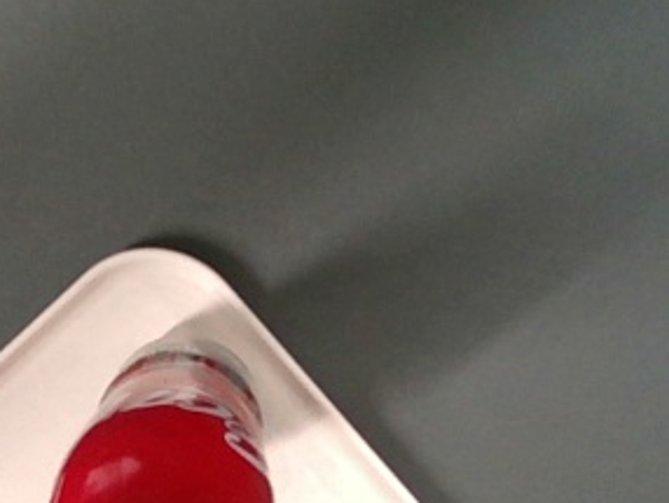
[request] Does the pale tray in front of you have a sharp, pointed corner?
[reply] No, its corner is rounded.
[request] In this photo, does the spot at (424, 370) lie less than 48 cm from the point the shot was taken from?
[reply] yes
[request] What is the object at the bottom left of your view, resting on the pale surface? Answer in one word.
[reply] Bottle
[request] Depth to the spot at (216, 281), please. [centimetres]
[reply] 30.1 cm or so.
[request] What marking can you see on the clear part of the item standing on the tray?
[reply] White, curvy script-like lettering
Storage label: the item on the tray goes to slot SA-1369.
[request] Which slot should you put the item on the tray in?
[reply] Slot SA-1369
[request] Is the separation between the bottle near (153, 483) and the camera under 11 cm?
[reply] no
